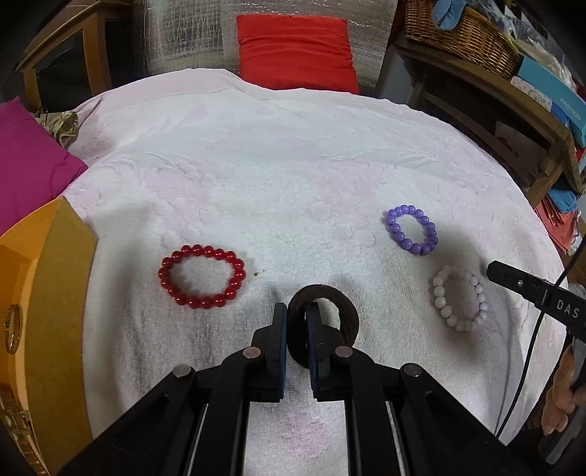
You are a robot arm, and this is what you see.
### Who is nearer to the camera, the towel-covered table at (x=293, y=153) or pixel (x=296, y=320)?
pixel (x=296, y=320)

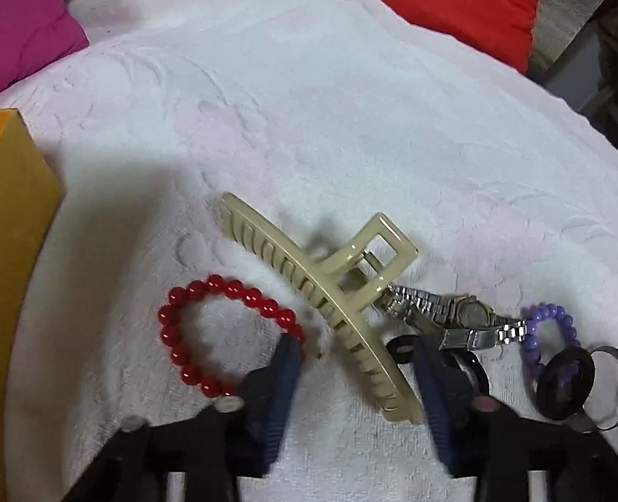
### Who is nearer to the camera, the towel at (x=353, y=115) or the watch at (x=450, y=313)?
the watch

